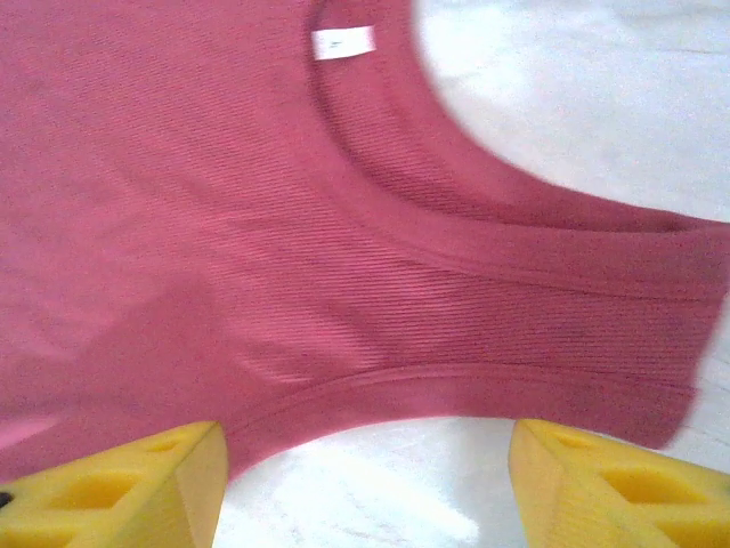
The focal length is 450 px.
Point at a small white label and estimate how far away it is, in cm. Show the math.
Pixel: (343, 43)
Endpoints: (314, 46), (373, 40)
Span in the image = sqrt((373 - 314)^2 + (46 - 40)^2) = 59 px
True span: about 2.4 cm
Depth = focal length * true span / span in the image = 450 * 2.4 / 59 = 18.3 cm
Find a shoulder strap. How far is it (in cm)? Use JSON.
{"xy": [570, 321], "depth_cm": 15.2}
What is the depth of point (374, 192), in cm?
17.2
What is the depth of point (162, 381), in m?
0.198
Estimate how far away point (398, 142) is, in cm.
17.0
